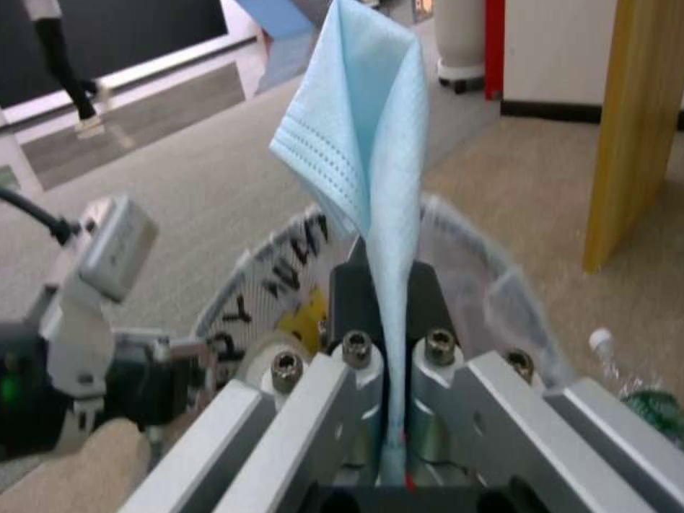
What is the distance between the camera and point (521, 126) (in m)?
1.22

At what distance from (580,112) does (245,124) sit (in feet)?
6.16

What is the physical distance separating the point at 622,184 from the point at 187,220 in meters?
1.38

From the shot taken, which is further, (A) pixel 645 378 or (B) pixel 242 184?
(B) pixel 242 184

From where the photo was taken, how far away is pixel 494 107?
1.41 metres

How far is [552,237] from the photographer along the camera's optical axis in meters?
0.78

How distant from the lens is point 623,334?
569 mm

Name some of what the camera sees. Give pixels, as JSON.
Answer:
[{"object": "pale blue face mask", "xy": [368, 136]}]

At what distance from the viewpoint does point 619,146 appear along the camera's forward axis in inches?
22.70

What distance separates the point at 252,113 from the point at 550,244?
218.1 centimetres

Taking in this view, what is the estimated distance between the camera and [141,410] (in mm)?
162

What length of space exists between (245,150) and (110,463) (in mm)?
1428

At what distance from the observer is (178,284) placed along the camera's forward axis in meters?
1.08

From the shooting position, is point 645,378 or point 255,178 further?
point 255,178

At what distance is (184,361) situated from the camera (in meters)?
0.18

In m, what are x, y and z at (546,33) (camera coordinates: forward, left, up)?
(1.162, -0.687, 0.563)

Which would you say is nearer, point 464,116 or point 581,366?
point 581,366

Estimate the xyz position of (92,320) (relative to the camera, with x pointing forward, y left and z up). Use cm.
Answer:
(15.3, 11.1, -2.1)
